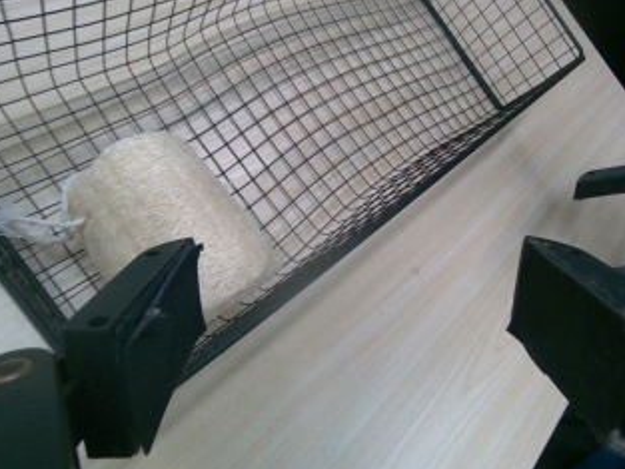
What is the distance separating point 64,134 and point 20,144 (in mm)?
20

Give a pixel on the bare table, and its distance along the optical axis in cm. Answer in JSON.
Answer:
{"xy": [372, 364], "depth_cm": 25.5}

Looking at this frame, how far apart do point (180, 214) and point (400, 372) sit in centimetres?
16.8

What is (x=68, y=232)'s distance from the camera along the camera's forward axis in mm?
187

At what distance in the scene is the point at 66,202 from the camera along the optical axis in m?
0.174

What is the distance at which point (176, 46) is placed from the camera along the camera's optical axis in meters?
0.257

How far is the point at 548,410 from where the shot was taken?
0.989ft

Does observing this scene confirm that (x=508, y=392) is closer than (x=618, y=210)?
Yes

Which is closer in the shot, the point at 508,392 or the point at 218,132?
the point at 218,132

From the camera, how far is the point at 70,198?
0.173 m

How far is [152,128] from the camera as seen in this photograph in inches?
9.39

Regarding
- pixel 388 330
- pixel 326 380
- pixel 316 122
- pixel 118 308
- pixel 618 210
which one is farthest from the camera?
pixel 618 210

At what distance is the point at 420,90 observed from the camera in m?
0.338

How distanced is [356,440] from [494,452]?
3.99 inches

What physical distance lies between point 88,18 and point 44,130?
2.83 inches

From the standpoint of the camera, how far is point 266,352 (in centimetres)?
23.0

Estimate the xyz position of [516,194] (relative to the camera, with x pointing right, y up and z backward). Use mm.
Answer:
(167, 33, -354)

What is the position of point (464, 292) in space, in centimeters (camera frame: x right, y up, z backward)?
(10.5, -4.0, -30.0)
